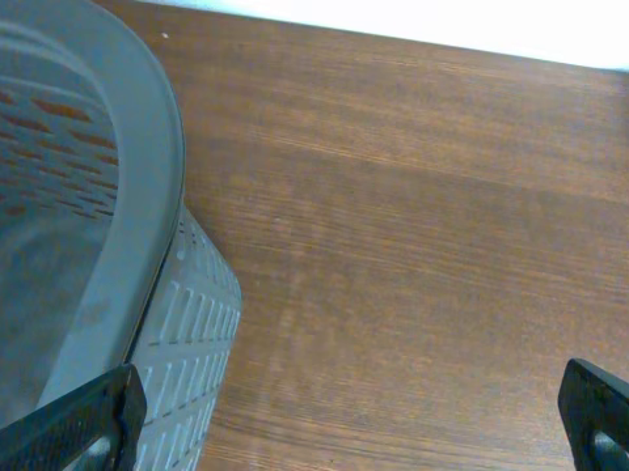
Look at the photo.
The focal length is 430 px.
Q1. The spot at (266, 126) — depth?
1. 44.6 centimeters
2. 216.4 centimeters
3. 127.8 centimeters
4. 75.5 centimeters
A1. 1. 44.6 centimeters

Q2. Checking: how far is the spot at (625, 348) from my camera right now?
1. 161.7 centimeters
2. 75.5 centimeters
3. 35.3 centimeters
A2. 3. 35.3 centimeters

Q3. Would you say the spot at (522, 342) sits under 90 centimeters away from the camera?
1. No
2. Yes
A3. 2. Yes

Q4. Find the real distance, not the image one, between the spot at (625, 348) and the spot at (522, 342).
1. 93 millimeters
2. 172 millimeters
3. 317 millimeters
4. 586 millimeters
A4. 1. 93 millimeters

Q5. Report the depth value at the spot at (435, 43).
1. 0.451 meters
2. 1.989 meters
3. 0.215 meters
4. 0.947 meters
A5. 1. 0.451 meters

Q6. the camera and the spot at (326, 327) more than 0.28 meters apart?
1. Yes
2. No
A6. 1. Yes

